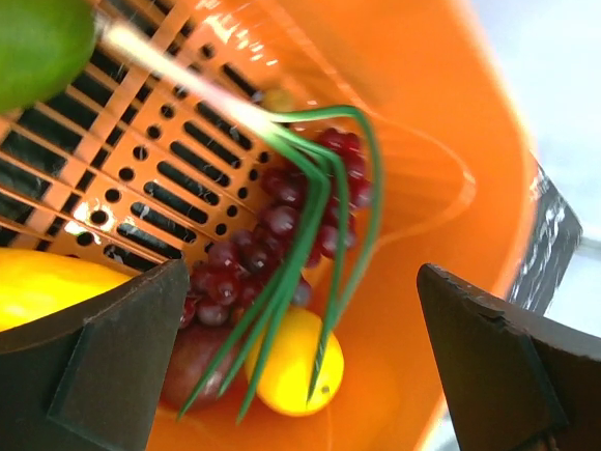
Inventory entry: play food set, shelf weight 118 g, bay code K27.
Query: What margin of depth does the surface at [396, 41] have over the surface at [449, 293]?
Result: About 4.2 inches.
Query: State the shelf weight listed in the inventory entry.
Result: The listed shelf weight is 118 g.
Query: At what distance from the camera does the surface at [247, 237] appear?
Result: About 10.9 inches.
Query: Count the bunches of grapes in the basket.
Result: There is one bunch of grapes.
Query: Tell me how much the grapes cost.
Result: Can't tell from the photo.
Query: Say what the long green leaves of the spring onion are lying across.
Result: The green leaves are lying across the grapes and a round yellow item.
